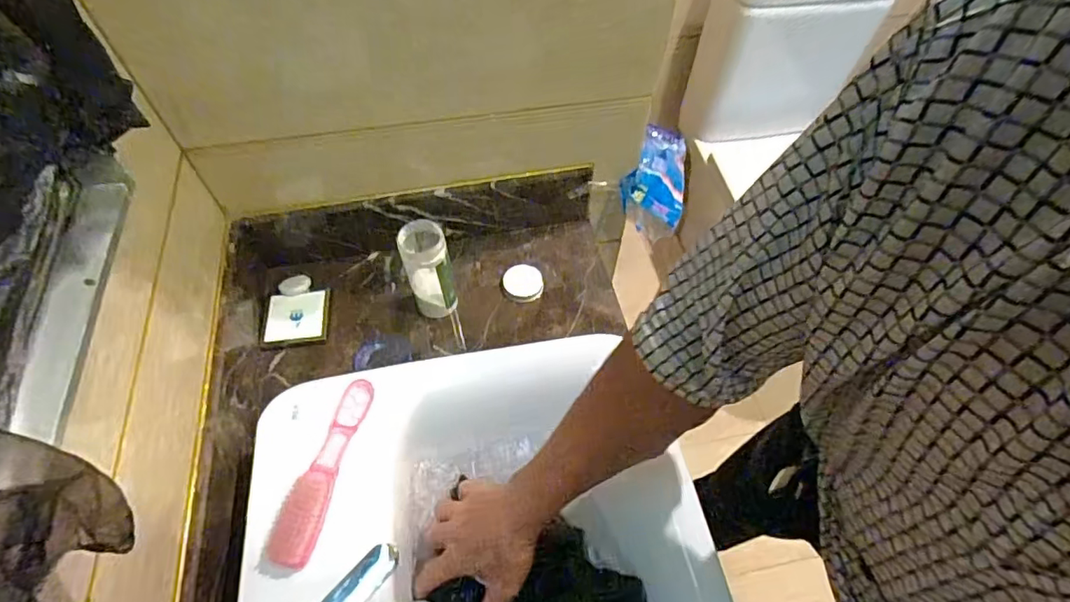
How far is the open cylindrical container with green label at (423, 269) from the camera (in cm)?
76.3
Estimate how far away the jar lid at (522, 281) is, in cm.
83.2
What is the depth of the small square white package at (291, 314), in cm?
79.6
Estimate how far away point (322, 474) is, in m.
0.57
